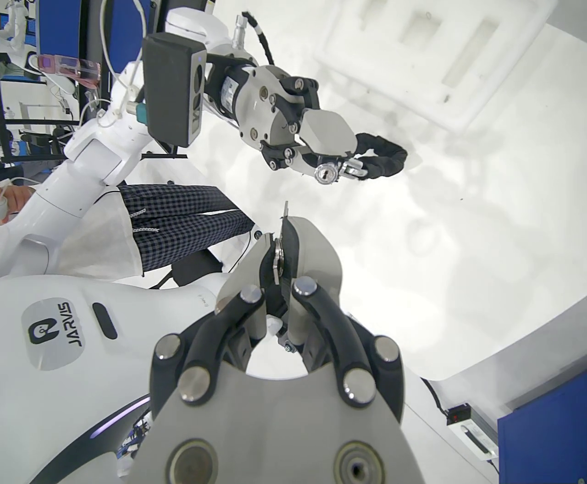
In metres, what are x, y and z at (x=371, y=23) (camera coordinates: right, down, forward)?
(0.137, -0.345, 0.346)

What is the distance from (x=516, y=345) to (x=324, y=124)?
4.168ft

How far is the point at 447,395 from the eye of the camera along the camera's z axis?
40.24 inches

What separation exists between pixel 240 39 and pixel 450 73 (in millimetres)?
305

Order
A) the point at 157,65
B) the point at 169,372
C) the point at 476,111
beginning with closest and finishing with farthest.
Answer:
the point at 169,372 < the point at 157,65 < the point at 476,111

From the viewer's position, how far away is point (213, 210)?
1.097 m

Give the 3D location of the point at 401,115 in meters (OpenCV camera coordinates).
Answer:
(0.201, -0.205, 0.384)

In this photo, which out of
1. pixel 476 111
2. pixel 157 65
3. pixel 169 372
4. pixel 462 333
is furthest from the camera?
pixel 462 333

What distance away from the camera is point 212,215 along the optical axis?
1.071 metres

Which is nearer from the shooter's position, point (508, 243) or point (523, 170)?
point (523, 170)

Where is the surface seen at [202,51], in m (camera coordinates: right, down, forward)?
(-0.057, -0.118, 0.139)

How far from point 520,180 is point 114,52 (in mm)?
2255

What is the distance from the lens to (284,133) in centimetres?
21.7

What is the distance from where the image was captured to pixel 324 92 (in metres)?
0.454

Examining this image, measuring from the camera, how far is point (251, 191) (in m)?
0.645

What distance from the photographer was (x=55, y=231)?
1.434ft

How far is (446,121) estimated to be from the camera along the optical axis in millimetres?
319

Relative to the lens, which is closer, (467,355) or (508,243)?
(508,243)

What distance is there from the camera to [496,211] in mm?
337

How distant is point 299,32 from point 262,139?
405 mm

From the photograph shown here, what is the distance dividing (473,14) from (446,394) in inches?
57.29

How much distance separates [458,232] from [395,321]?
235 mm

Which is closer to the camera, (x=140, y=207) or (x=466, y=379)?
(x=140, y=207)
